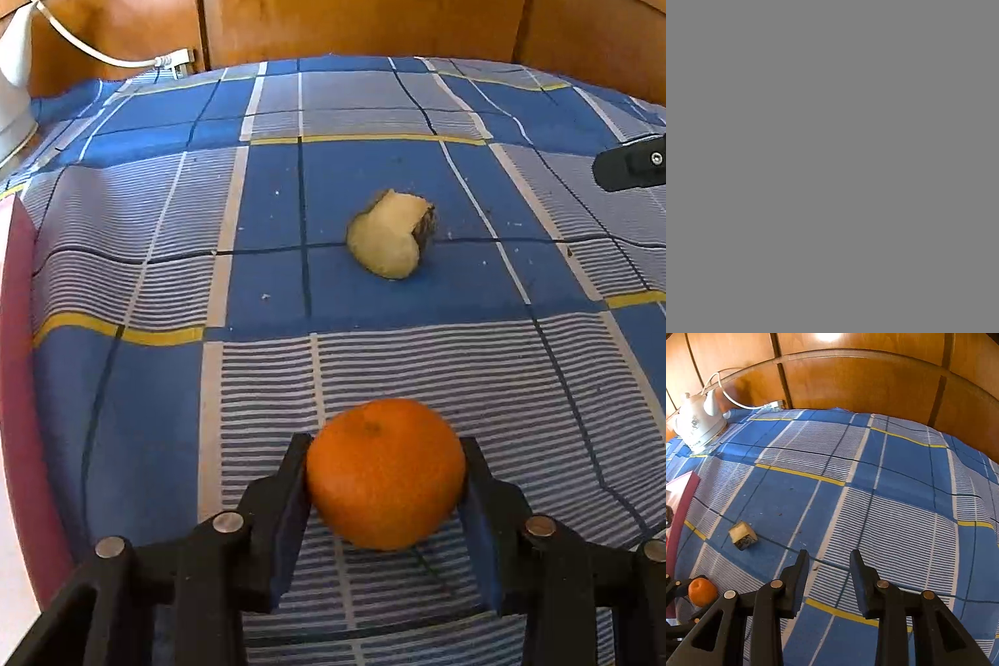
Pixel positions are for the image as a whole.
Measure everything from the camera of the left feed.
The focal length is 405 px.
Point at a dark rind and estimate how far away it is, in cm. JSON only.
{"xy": [424, 228], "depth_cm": 16.1}
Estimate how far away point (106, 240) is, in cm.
16.5
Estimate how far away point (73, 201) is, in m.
0.180
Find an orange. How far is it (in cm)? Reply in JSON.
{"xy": [384, 473], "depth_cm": 8.7}
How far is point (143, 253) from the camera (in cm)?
17.0
